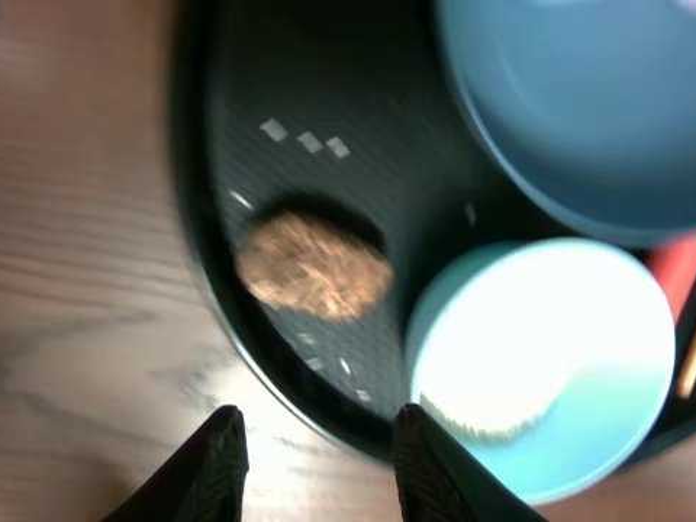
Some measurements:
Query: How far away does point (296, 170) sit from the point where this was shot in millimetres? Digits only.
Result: 203
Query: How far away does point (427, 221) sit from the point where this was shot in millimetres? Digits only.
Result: 222
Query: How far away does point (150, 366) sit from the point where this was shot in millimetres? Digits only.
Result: 216
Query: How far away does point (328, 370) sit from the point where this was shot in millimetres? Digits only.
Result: 230
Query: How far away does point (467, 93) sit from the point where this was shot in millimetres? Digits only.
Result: 178
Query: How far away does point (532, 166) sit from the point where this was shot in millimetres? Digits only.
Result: 203
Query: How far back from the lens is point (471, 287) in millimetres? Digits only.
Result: 183
